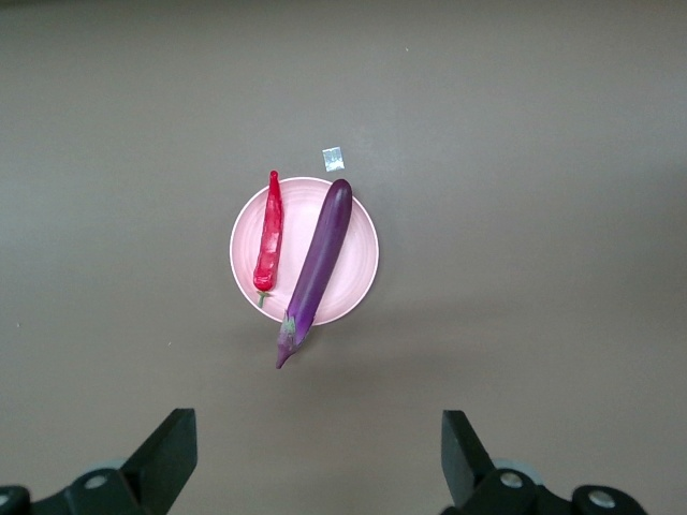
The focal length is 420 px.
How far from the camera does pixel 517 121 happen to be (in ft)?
1.80

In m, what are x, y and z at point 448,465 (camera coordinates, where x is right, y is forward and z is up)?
(0.034, 0.141, -0.069)

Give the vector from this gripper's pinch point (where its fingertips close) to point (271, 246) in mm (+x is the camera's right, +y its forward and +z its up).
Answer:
(-89, 382, 83)

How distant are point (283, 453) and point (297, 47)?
1.863 ft

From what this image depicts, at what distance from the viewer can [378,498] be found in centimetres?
60.4

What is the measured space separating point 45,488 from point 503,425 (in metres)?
0.68

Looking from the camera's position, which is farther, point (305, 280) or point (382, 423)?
point (382, 423)

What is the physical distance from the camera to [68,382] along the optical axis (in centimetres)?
60.5

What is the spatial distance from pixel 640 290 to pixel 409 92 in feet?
1.36

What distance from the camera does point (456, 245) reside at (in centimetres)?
56.8

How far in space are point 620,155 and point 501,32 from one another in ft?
0.74

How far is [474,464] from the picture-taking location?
115 mm

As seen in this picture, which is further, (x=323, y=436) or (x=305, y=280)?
(x=323, y=436)

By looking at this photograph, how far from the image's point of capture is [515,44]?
541 mm

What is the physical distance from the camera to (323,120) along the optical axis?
558 mm

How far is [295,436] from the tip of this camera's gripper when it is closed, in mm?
480

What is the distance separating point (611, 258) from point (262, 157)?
0.49 meters

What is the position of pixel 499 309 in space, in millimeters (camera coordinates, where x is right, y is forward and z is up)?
(211, 573, -65)

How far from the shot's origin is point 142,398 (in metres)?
0.60

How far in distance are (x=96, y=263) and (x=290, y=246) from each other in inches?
11.06

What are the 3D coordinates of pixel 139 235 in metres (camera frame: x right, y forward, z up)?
(-0.292, 0.581, 0.037)

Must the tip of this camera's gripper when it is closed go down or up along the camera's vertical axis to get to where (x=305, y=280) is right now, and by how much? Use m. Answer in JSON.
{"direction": "up", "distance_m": 0.038}

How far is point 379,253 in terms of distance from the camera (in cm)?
57.2

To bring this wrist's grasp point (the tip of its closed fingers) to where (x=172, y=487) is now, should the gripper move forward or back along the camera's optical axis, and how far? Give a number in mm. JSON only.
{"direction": "back", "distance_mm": 35}

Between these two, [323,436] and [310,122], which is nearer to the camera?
[310,122]
